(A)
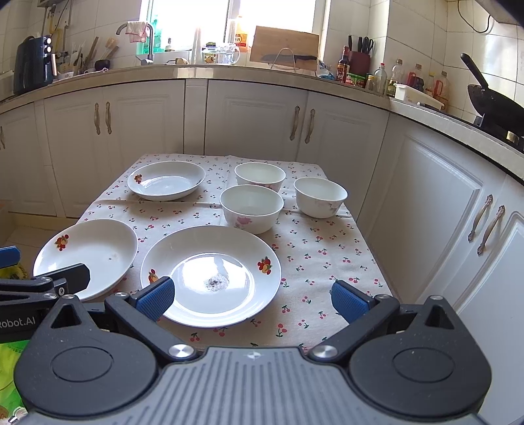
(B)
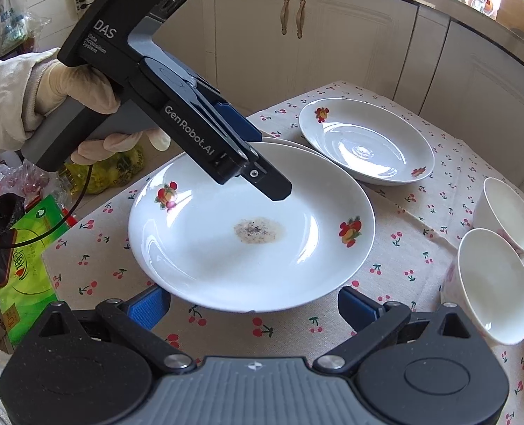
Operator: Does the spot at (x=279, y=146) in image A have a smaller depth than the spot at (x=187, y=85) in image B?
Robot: no
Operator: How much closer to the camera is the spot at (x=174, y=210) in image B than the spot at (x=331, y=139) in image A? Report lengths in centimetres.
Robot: 76.0 cm
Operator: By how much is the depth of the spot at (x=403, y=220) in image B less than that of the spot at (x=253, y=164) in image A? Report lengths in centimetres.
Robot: 31.5 cm
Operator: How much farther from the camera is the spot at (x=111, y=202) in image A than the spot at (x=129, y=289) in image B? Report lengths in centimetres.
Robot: 28.0 cm
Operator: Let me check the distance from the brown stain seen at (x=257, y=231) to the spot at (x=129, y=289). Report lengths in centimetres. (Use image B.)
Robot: 11.5 cm
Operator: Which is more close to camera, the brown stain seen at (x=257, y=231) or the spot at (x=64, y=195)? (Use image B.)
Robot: the brown stain seen at (x=257, y=231)
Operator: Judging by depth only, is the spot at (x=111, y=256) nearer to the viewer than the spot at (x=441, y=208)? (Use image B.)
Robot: yes
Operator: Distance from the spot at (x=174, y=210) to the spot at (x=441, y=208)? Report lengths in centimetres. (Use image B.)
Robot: 28.9 cm
